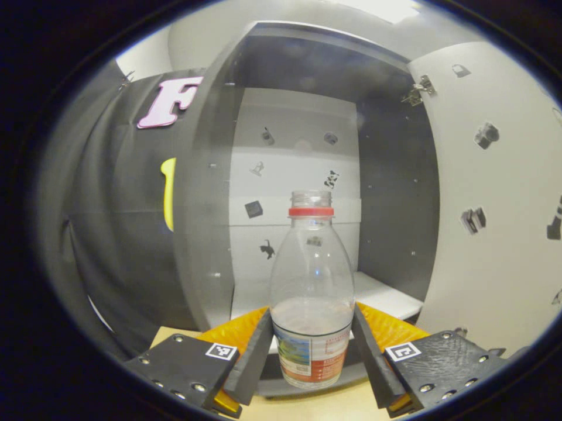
Is the surface at (x=401, y=193) in excess of 20 centimeters from the lens?
yes
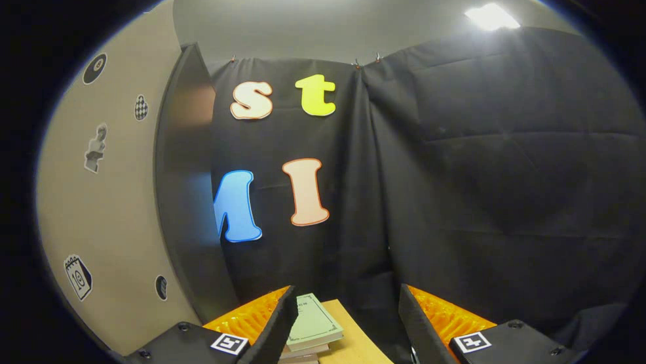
Is the surface at (x=260, y=316) in excess of 6.4 centimeters from the lens?
yes
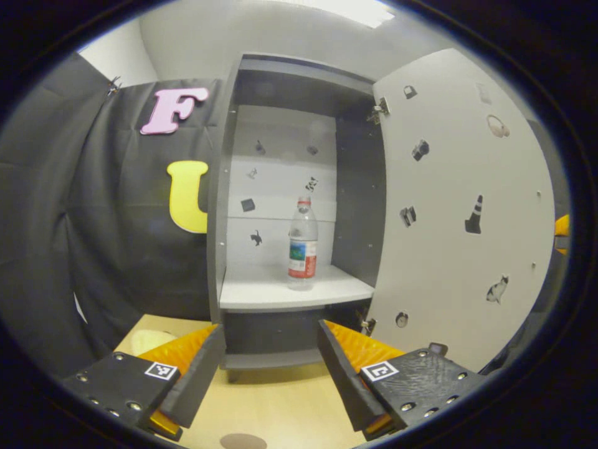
Is the surface at (x=364, y=239) in excess of 30 centimeters from the lens?
yes
